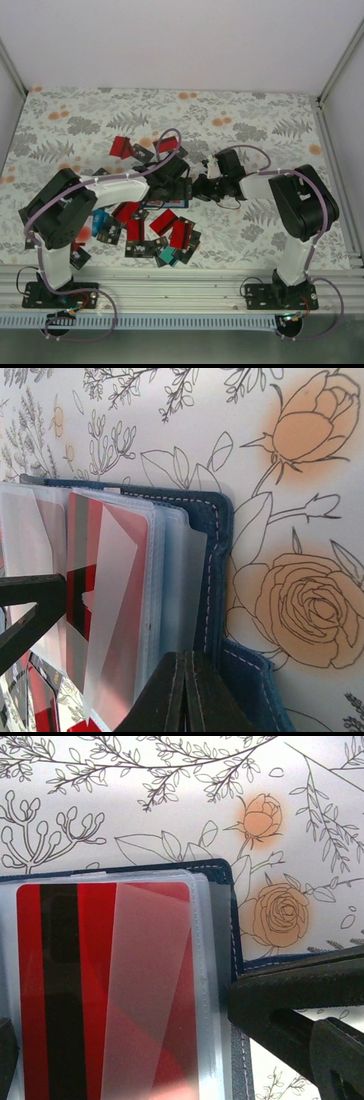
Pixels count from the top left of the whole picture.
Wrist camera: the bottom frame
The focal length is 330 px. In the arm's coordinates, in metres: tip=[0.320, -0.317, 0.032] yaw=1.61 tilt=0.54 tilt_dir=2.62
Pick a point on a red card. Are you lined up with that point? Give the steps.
Red card: pixel (86, 986)
Where the gripper would land: (155, 1025)
Error right in the picture ≈ -0.021 m
Error up in the picture ≈ 0.014 m
Picture right, in the arm's axes = (cos(yaw), sin(yaw)) = (cos(1.61), sin(1.61)) = (-0.039, 0.999)
Picture up, in the arm's axes = (-sin(yaw), cos(yaw)) = (-0.999, -0.039)
Move = error right × picture right + error up × picture up = -0.021 × (-0.039, 0.999) + 0.014 × (-0.999, -0.039) = (-0.013, -0.022) m
Goal = tip + move = (0.320, -0.317) + (-0.013, -0.022) = (0.307, -0.339) m
Length of the move = √((-0.013)² + (-0.022)²) = 0.026 m
Lined up (within 0.02 m)? 0.026 ≥ 0.02, so no
